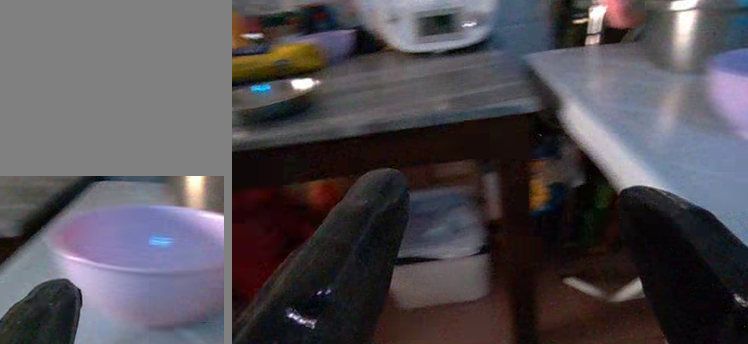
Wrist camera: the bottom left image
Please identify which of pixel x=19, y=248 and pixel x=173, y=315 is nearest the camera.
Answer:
Pixel x=173, y=315
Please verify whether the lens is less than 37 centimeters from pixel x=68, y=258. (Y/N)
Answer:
Y
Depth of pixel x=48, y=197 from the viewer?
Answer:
54.4 centimeters
